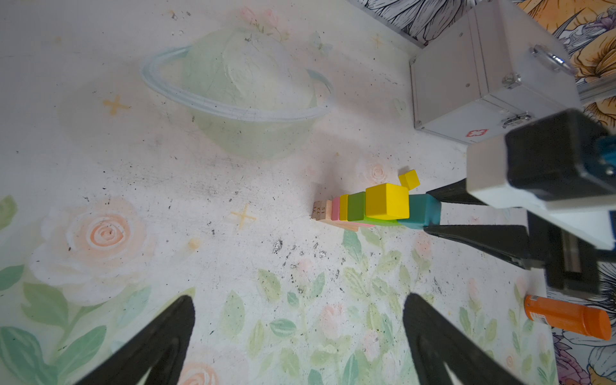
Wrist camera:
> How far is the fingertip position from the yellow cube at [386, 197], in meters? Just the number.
0.147
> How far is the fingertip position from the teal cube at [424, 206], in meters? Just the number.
0.179
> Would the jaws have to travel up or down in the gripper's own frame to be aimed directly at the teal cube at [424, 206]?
down
